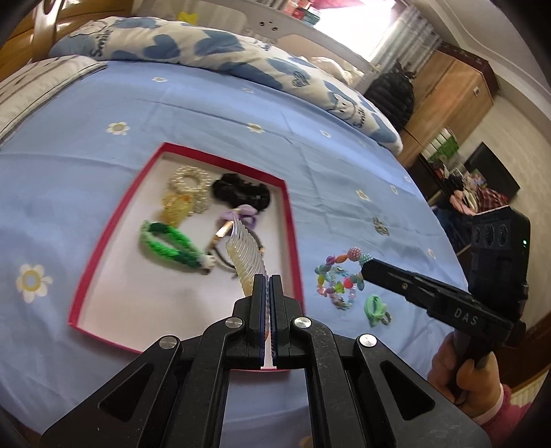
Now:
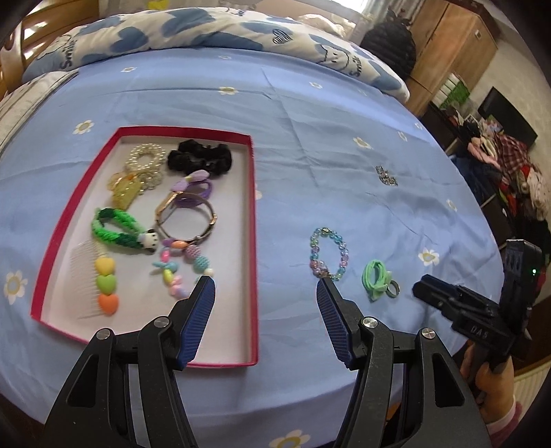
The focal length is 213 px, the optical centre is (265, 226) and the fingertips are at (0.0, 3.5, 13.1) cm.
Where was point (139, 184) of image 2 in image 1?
[191, 206]
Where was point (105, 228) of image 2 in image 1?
[160, 243]
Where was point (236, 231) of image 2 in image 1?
[277, 263]
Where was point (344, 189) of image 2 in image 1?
[350, 236]
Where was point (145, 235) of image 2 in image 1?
[205, 256]
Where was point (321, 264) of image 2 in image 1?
[337, 295]
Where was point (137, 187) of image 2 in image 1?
[189, 209]
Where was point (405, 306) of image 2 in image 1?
[394, 332]
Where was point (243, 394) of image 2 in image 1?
[287, 396]
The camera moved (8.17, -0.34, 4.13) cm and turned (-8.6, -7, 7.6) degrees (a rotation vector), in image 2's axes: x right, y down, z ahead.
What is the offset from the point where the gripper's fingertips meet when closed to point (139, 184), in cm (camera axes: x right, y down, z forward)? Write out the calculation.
In image 1: (191, 206)
Lens distortion: too large to triangulate
Depth ≈ 21.4 cm
Right of the camera ≈ -14.7 cm
Down from the camera ≈ -4.9 cm
From the fingertips = (right, down, depth) - fingertips = (-14.7, -4.9, 21.4) - (0.0, 3.5, 13.1) = (-14.7, -8.4, 8.3) cm
Between the fingers? no
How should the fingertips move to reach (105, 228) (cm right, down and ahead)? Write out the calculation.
In image 1: (160, 243)
Lens distortion: too large to triangulate
Depth ≈ 18.8 cm
Right of the camera ≈ -17.8 cm
Down from the camera ≈ 0.2 cm
From the fingertips = (right, down, depth) - fingertips = (-17.8, 0.2, 18.8) - (0.0, 3.5, 13.1) = (-17.8, -3.3, 5.7) cm
Between the fingers? no
